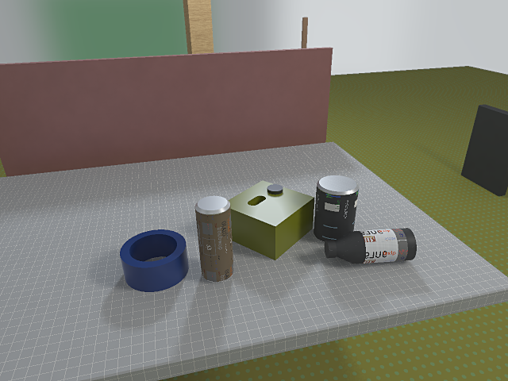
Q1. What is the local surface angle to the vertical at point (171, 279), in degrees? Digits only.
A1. 0

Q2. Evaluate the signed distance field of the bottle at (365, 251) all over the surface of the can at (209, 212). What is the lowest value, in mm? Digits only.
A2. 158

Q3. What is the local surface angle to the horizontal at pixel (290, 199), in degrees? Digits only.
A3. 0

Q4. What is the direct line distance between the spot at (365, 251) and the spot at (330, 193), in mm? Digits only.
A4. 111

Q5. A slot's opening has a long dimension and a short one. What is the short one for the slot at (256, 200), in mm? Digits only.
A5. 21

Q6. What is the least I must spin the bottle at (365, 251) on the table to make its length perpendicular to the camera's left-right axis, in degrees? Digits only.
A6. 86

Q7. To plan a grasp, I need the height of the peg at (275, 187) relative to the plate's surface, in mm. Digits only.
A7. 7

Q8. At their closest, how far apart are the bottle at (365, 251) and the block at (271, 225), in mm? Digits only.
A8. 61

